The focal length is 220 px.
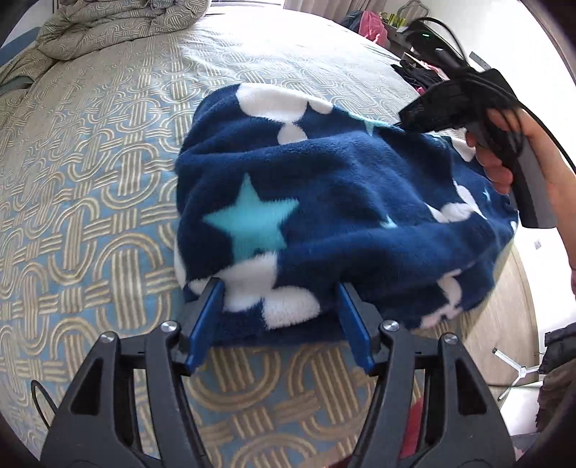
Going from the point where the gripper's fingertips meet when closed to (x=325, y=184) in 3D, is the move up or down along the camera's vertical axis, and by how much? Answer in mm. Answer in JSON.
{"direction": "up", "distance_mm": 61}

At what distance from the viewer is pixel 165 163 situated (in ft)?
0.68

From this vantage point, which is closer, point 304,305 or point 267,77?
point 304,305

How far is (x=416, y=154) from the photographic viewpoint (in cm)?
16.3

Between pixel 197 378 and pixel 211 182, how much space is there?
130 mm

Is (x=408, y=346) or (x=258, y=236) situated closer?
(x=408, y=346)

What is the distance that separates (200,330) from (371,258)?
0.09 meters

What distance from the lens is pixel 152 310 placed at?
0.443ft

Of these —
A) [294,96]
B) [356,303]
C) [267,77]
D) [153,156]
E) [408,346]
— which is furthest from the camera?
[267,77]

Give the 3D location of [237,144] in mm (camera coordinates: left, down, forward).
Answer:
(28, -56, 139)

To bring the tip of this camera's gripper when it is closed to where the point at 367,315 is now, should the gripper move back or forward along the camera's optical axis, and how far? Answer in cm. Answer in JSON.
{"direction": "back", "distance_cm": 4.5}

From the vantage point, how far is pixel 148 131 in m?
0.23

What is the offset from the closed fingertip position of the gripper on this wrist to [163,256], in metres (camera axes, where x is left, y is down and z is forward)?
(0.092, -0.013, 0.027)

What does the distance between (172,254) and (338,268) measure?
124 mm

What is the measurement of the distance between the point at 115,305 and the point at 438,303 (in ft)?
0.83

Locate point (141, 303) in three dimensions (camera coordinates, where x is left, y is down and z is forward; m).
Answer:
(0.103, 0.056, 0.136)

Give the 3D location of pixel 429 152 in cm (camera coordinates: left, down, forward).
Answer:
(-13.7, -7.0, 16.0)

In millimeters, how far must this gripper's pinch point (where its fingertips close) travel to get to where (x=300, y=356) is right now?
61

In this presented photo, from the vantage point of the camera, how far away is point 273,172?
0.419 feet

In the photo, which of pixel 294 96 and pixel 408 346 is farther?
pixel 294 96

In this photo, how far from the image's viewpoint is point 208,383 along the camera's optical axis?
118 mm

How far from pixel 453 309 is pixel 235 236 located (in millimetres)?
192

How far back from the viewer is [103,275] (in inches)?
5.37

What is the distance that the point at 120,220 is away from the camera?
16.4 centimetres

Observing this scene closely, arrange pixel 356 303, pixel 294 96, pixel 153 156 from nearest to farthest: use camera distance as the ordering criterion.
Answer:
1. pixel 356 303
2. pixel 294 96
3. pixel 153 156

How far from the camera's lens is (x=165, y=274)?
15.1 cm

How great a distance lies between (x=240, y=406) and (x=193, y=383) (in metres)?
0.04
